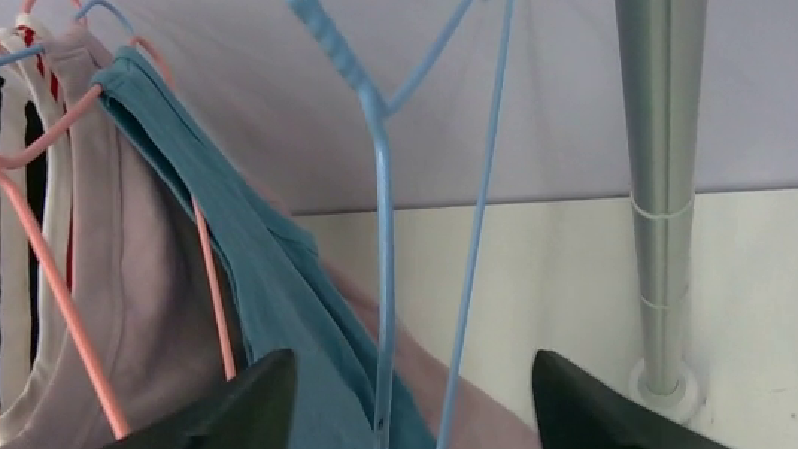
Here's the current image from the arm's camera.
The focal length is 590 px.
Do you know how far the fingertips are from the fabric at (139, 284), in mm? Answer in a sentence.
Measured at the fingertips, my distance to the fabric at (139, 284) is 224 mm.
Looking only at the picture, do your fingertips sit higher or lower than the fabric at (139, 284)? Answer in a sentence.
The fingertips are lower in the picture.
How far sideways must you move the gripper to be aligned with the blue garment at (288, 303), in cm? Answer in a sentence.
The sideways correction needed to align the end effector with the blue garment at (288, 303) is 8 cm left.
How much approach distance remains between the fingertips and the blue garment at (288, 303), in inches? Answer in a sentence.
To be level with the blue garment at (288, 303), the gripper must still advance 6 in.
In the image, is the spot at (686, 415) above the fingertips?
No.
